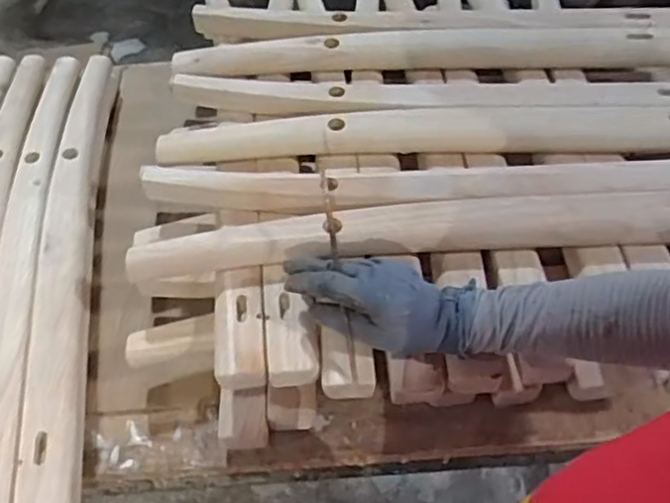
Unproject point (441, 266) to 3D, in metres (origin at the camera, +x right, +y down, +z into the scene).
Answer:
(0.101, 0.014, 0.620)

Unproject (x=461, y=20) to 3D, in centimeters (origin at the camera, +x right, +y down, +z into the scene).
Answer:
(15.3, -28.0, 77.6)

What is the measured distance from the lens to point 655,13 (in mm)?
772

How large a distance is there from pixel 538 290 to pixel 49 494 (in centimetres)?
42.6

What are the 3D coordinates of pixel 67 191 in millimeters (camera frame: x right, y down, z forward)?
(-309, -69, 731)

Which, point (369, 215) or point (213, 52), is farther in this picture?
point (213, 52)

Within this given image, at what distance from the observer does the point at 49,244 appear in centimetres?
67.7

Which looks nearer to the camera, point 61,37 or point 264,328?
point 264,328

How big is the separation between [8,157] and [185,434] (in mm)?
407

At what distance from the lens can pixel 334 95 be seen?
70.8 centimetres

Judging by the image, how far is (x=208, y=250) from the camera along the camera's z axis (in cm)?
59.0

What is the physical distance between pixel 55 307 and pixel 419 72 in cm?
48.3

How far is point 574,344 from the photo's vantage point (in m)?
0.503

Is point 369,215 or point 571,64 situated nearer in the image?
point 369,215

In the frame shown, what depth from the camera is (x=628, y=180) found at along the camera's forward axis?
0.627 m

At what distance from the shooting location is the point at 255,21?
79.7 centimetres

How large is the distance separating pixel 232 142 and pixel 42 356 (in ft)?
0.926

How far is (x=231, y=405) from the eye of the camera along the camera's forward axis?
589mm

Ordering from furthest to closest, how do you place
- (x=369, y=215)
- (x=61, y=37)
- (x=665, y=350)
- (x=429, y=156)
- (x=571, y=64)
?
(x=61, y=37)
(x=571, y=64)
(x=429, y=156)
(x=369, y=215)
(x=665, y=350)

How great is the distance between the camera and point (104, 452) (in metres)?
0.618

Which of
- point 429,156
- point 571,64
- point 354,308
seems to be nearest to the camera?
point 354,308

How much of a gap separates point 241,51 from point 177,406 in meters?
0.418

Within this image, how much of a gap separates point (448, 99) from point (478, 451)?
362 mm
